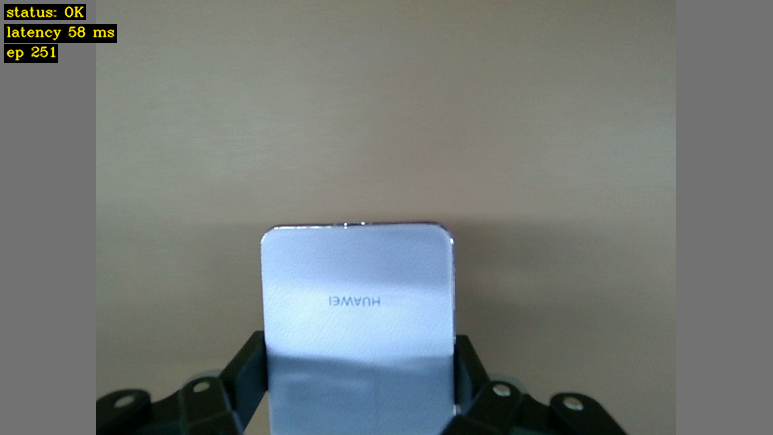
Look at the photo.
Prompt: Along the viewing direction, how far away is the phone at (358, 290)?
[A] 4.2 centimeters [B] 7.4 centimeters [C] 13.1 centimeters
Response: [C]

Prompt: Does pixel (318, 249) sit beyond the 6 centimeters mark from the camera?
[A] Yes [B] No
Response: [A]

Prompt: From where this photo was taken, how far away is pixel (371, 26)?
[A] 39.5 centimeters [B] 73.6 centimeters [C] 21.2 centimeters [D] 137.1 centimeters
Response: [C]

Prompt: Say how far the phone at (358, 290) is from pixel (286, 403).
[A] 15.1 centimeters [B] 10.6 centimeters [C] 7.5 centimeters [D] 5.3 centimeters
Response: [D]

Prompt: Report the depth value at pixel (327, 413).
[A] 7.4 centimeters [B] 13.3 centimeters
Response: [B]

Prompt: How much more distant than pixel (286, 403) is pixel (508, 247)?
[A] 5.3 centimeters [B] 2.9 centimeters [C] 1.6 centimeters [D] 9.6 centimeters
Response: [D]

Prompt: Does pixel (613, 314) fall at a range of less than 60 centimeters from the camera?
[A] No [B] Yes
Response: [B]

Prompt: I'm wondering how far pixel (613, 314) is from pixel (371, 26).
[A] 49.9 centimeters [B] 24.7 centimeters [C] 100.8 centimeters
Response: [B]

